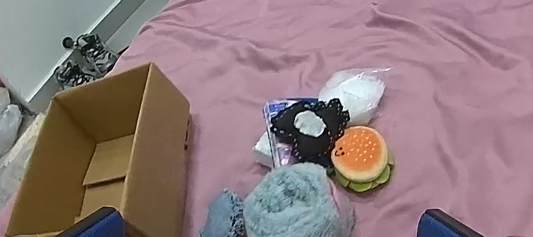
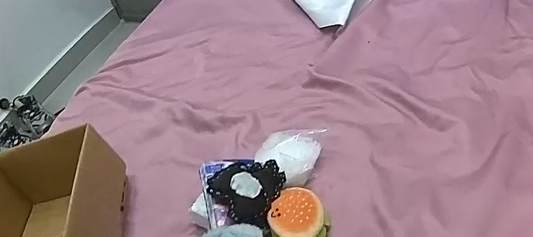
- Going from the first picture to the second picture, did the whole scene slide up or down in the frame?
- Down.
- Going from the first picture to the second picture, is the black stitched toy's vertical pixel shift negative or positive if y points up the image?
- Negative.
